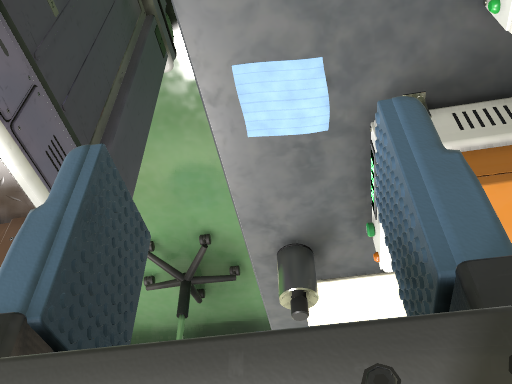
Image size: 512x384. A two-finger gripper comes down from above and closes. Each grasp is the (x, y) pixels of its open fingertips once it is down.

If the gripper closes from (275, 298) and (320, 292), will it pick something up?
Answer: Yes

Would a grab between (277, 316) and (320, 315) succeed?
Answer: No

